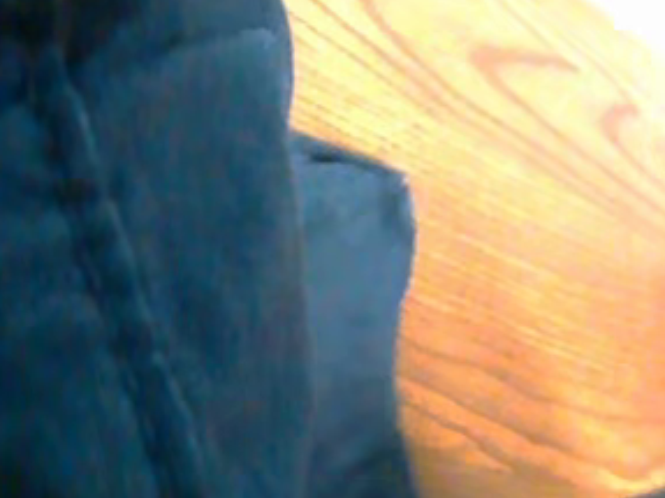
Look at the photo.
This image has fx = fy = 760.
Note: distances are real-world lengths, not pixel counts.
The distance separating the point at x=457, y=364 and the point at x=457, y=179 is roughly 4.3 inches.
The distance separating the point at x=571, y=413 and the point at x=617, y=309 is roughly 3.7 inches.
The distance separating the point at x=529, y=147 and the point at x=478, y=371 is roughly 6.2 inches.
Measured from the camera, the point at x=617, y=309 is 22.0 inches away.
